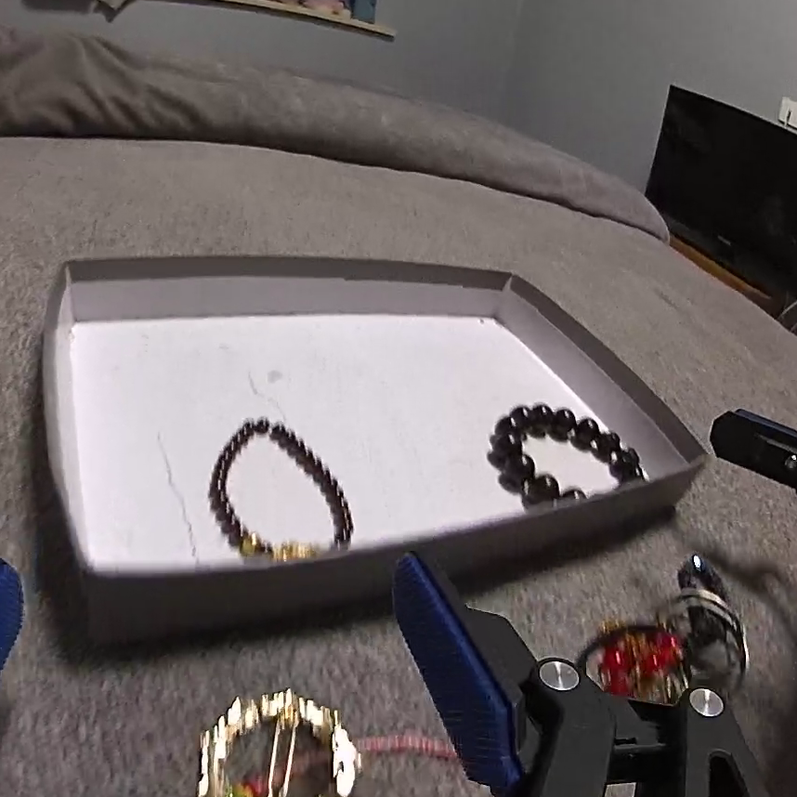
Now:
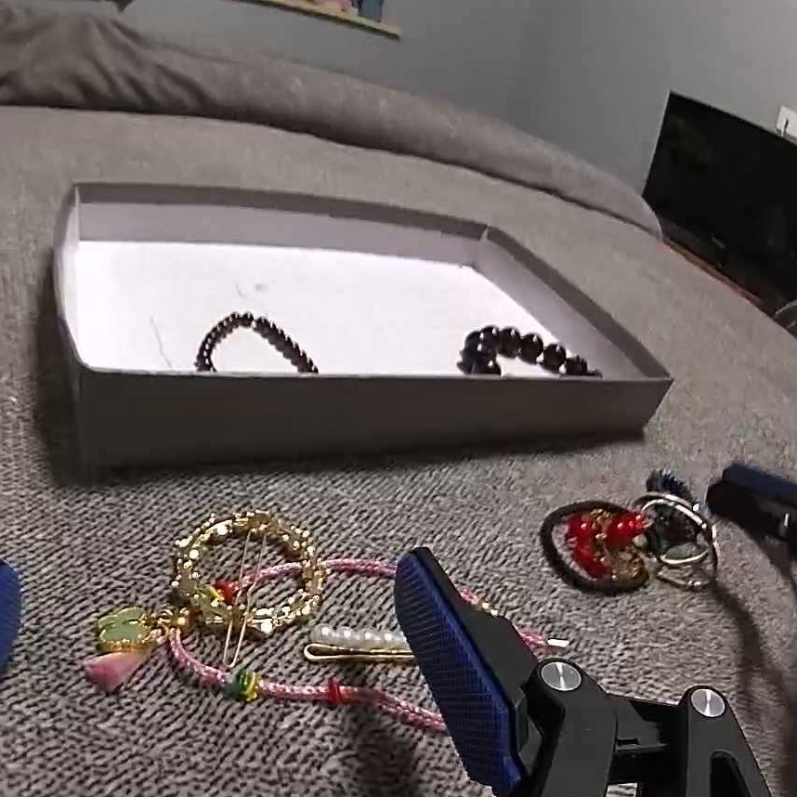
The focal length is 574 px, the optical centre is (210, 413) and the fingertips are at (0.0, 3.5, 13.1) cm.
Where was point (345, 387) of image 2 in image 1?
[375, 557]
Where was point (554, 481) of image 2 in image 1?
[588, 596]
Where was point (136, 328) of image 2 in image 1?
[141, 452]
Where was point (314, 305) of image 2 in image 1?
[333, 396]
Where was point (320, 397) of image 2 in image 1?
[349, 568]
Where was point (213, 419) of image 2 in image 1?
[232, 597]
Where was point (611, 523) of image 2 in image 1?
[646, 652]
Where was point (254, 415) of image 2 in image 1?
[276, 590]
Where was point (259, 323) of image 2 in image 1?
[276, 431]
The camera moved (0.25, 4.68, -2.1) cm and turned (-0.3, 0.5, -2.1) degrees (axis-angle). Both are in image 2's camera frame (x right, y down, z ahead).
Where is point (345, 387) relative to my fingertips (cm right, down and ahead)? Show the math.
Match in image 1: (375, 557)
Lens distortion: small
Corrected for the turn = (375, 557) rotated by (0.3, -0.5, 2.1) degrees = (364, 559)
Parallax in y = 559 - 387 = 172 px
Pixels from centre = 559 - 413 = 146 px
Depth = (focal length * move down - pixels from centre * move ahead) / parallax = (574 * 4.68 - 146 * (-2.1)) / 172 = (2686.32 - (-306.6)) / 172 = 2992.92 / 172 = 17.4 cm
Right of the camera = (x - centre x) * depth / focal length = (345 - 210) * 17.4 / 574 = 4.1 cm
Down from the camera = (y - centre y) * depth / focal length = (387 - 413) * 17.4 / 574 = -0.8 cm
Offset = (right, down, depth) - fingertips = (4.1, -0.8, 17.4) - (0.0, 3.5, 13.1) = (4.1, -4.3, 4.3) cm
If I closed now, would that point be between the fingertips? no
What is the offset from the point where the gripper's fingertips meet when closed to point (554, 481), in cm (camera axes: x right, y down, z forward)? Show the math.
Match in image 1: (588, 596)
Lens distortion: too large to triangulate
Depth: about 19.7 cm
Right of the camera: about 13.6 cm
Down from the camera: about 2.7 cm
Offset = (right, down, depth) - fingertips = (13.6, 2.7, 19.7) - (0.0, 3.5, 13.1) = (13.6, -0.8, 6.6) cm
If I closed now, would that point be between the fingertips? no
